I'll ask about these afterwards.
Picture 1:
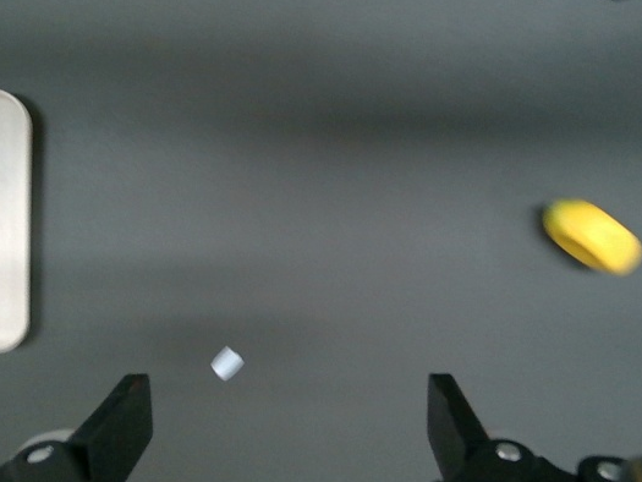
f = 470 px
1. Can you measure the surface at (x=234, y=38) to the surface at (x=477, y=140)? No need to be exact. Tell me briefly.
Straight line: 26 cm.
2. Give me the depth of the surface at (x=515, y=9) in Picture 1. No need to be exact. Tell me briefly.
The surface at (x=515, y=9) in Picture 1 sits about 45 cm away.
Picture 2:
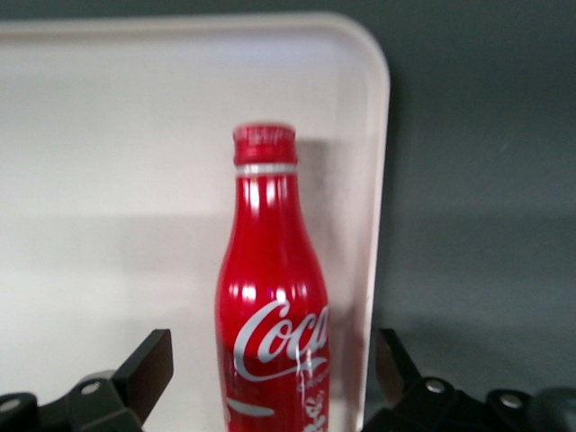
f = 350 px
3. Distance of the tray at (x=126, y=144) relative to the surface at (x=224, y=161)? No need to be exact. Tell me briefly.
roughly 6 cm
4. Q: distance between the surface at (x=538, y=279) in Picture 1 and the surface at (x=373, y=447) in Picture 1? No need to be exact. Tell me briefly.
It's about 24 cm.
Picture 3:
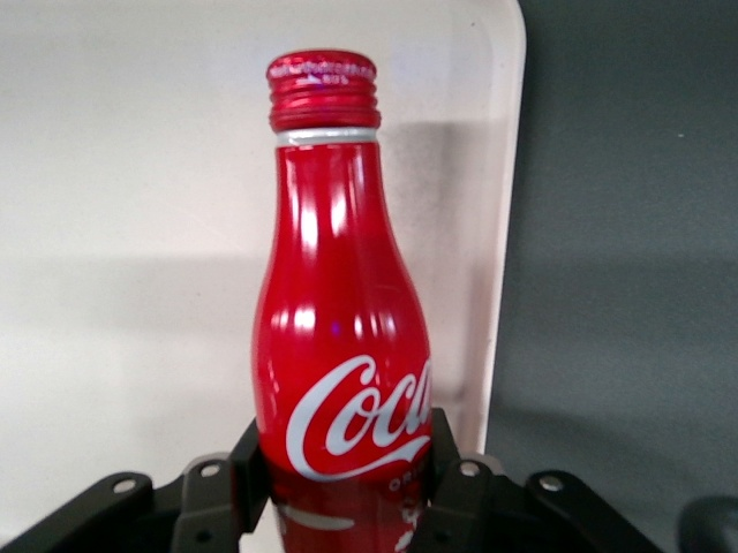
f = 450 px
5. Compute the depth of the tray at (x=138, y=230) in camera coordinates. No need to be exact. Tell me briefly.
20 cm from the camera.
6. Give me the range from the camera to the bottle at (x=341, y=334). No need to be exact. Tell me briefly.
Approximately 10 cm.
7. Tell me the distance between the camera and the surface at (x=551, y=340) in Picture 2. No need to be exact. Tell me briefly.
Approximately 18 cm.
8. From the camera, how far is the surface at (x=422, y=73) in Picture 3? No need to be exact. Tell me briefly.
I'd say 17 cm.
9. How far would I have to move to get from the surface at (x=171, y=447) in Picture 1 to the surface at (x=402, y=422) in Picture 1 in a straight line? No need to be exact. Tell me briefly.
Best guess: 24 cm.
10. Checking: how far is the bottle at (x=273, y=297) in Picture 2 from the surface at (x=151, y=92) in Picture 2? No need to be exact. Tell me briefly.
Looks like 15 cm.
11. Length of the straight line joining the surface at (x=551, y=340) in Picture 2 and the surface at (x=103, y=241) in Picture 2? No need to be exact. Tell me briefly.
26 cm
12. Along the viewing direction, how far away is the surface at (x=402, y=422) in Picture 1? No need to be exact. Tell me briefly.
It's 49 cm away.
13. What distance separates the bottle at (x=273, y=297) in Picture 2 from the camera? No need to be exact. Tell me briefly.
Maybe 14 cm.
